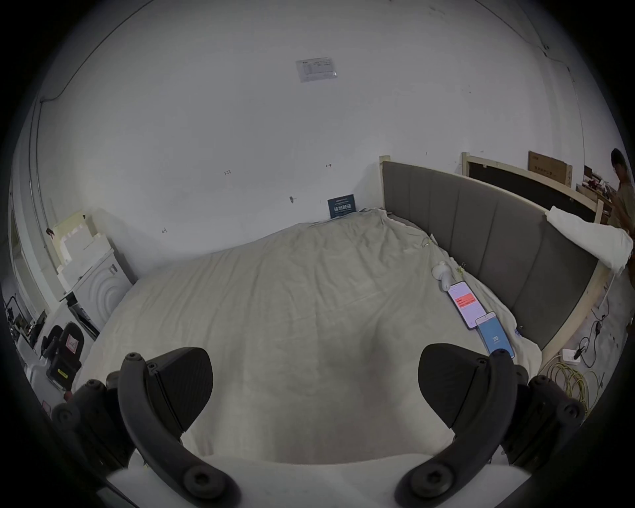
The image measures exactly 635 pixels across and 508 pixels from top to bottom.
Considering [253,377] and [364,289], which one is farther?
[364,289]

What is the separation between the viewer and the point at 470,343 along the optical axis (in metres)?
0.34

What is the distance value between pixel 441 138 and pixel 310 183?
1.05m

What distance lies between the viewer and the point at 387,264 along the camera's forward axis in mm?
654

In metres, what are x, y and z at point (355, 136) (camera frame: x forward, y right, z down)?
(0.987, 0.228, -0.716)

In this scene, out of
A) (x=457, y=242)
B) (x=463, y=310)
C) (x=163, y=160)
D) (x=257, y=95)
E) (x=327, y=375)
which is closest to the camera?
(x=327, y=375)

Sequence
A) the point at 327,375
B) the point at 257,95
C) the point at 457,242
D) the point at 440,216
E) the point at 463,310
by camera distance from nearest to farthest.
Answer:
1. the point at 327,375
2. the point at 463,310
3. the point at 457,242
4. the point at 440,216
5. the point at 257,95

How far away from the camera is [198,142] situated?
0.85m

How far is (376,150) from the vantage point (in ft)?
3.42

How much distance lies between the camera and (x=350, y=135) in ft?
3.21

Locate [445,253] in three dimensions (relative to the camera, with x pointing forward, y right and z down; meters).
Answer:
(0.576, 0.457, -0.005)

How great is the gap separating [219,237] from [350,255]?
0.91 m

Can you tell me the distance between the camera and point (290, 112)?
0.87m

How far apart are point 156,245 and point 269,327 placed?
1.27 m

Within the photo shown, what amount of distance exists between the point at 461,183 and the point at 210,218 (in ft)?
4.36

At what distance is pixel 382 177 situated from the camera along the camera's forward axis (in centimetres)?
103.0

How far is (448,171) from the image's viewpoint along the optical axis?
1146 millimetres

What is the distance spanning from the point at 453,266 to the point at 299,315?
0.53m

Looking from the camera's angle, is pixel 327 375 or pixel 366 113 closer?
pixel 327 375

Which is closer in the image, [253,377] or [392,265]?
[253,377]

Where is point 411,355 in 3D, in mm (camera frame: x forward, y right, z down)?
(372, 224, 242)

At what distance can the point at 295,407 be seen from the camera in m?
0.33

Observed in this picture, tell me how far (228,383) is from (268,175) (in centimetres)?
104.3
